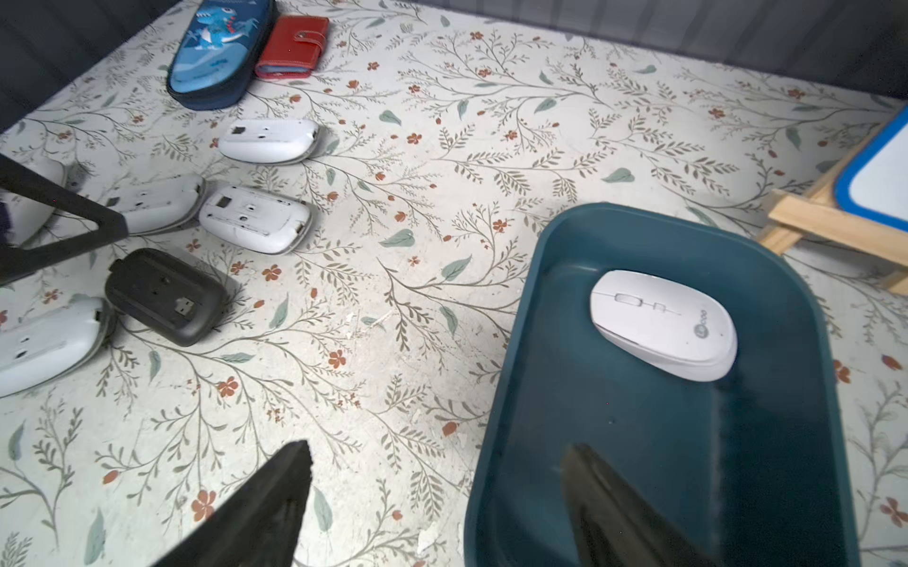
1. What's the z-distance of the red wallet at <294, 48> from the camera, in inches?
16.5
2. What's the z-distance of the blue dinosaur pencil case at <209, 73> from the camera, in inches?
14.8
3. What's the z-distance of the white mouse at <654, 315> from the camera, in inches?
8.7
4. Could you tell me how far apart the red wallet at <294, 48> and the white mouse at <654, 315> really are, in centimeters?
50.0
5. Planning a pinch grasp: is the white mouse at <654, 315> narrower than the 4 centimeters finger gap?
no
